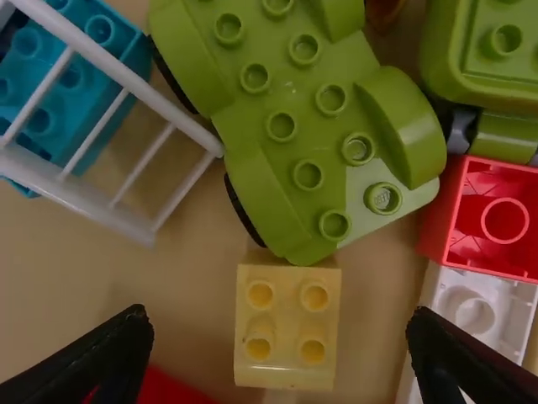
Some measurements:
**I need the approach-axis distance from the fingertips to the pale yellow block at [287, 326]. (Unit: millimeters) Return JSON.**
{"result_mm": 6}

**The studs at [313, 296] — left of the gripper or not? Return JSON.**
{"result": false}

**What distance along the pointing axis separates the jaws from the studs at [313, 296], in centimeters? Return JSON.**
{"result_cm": 1.0}

